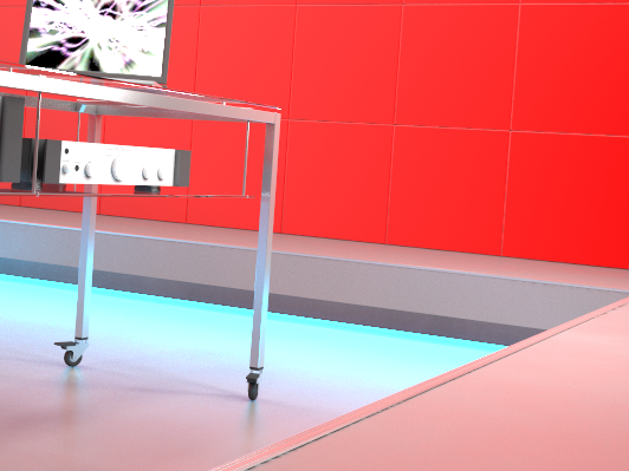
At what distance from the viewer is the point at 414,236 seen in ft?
14.1

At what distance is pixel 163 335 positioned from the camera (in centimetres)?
327

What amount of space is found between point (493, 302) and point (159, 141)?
2125 millimetres

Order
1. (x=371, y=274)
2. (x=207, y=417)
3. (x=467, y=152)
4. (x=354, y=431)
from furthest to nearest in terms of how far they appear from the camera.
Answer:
1. (x=467, y=152)
2. (x=371, y=274)
3. (x=207, y=417)
4. (x=354, y=431)

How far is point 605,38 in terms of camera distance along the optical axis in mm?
3916

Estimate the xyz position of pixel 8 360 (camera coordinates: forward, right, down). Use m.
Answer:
(2.75, -0.79, 0.32)

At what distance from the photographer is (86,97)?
6.07 feet

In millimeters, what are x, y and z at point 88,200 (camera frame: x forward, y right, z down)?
(2697, -578, -91)

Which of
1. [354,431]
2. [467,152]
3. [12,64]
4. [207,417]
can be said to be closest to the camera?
[354,431]

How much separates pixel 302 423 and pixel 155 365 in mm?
656

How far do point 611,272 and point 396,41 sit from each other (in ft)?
4.31

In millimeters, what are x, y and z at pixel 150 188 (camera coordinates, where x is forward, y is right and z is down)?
(2181, -339, -98)

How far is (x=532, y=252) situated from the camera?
160 inches

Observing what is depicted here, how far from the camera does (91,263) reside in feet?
8.93

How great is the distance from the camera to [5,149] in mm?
1731

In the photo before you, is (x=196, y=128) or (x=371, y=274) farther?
(x=196, y=128)

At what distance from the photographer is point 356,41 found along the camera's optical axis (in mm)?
4401

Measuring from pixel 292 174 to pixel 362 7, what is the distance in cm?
77

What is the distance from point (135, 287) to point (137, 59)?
1.92 metres

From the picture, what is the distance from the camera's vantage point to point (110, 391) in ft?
8.12

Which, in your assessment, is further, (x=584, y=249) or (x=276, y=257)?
(x=584, y=249)

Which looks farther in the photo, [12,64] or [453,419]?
[12,64]

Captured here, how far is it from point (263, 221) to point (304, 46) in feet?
7.23
